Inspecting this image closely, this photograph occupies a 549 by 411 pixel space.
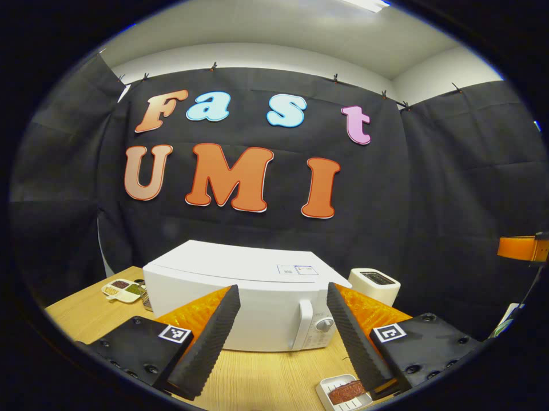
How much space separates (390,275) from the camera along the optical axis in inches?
32.84

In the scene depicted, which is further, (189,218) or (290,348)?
(189,218)

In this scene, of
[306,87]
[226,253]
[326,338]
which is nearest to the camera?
[326,338]

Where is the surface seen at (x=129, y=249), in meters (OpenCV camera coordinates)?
(-0.866, 0.286, 0.807)

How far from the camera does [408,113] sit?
2.922 feet

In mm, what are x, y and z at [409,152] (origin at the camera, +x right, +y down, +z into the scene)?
(879, -406, 910)

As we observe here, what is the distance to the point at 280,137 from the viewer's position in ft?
2.655

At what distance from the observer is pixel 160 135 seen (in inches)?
29.67

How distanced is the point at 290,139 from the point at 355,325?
85.8cm

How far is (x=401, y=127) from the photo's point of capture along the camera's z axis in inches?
35.48

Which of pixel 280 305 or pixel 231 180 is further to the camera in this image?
pixel 231 180

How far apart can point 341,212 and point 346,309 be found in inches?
31.32

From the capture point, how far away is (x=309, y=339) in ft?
0.929

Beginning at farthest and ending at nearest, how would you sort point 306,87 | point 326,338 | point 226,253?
1. point 306,87
2. point 226,253
3. point 326,338

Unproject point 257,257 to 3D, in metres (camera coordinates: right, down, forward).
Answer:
(-0.046, 0.153, 0.453)

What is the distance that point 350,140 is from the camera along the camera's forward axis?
859 mm

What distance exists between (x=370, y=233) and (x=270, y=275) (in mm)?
725

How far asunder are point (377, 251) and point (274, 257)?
679 mm

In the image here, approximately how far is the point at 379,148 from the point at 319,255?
752 mm

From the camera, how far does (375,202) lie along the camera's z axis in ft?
2.808

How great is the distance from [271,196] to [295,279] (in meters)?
0.518

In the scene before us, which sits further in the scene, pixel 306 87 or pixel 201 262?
pixel 306 87

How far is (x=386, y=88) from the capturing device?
96.8cm
